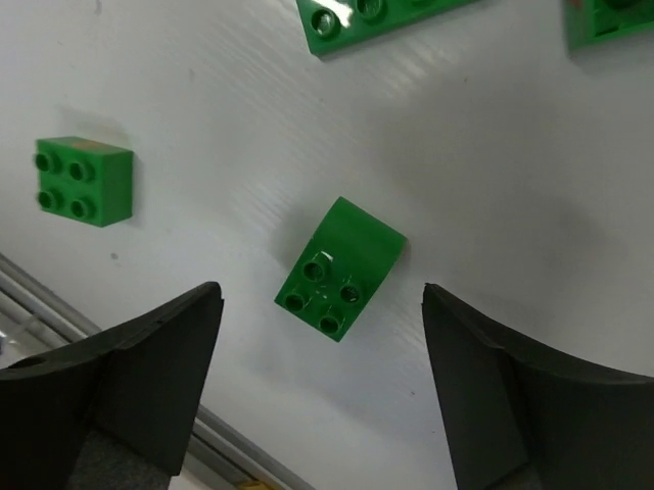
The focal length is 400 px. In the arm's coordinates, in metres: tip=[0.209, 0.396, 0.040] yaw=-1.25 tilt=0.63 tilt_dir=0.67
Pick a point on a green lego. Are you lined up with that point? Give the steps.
Green lego: pixel (353, 250)
Spot straight below the gripper: (323, 288)
Error right in the image: about 0.010 m
Error up in the image: about 0.015 m
Image right, in the arm's axes = (cos(yaw), sin(yaw)) = (cos(-1.25), sin(-1.25)) = (0.315, -0.949)
Image up, in the arm's axes = (-sin(yaw), cos(yaw)) = (0.949, 0.315)
Move = error right * image right + error up * image up = 0.010 * (0.315, -0.949) + 0.015 * (0.949, 0.315) = (0.017, -0.005) m
Goal = tip + move = (0.209, 0.396) + (0.017, -0.005) = (0.226, 0.391) m
Length of the move = sqrt(0.017^2 + (-0.005)^2) = 0.018 m
Lined up (within 0.02 m)? 0.018 < 0.02, so yes
